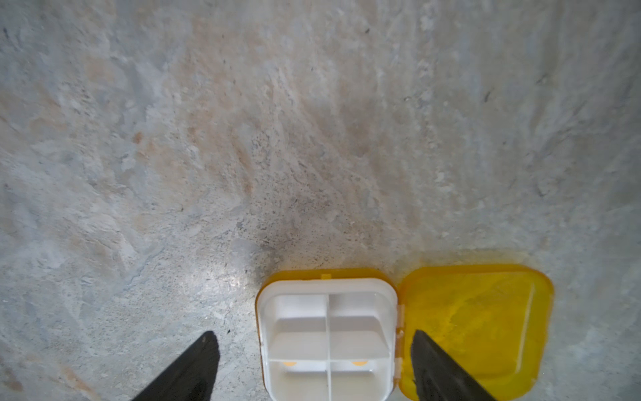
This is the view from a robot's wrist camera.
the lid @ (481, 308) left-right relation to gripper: right
